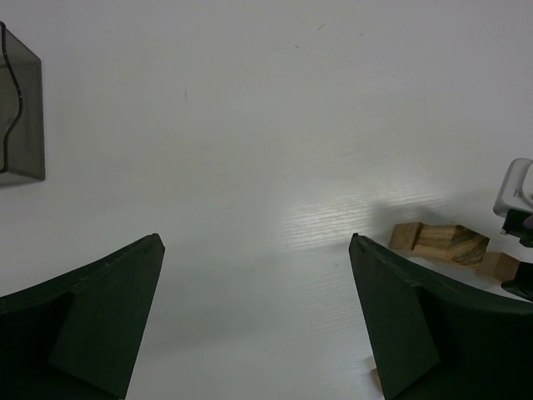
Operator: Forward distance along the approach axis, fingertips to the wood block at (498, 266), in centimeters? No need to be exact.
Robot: 9
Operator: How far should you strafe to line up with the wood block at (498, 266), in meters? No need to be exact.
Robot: 0.26 to the right
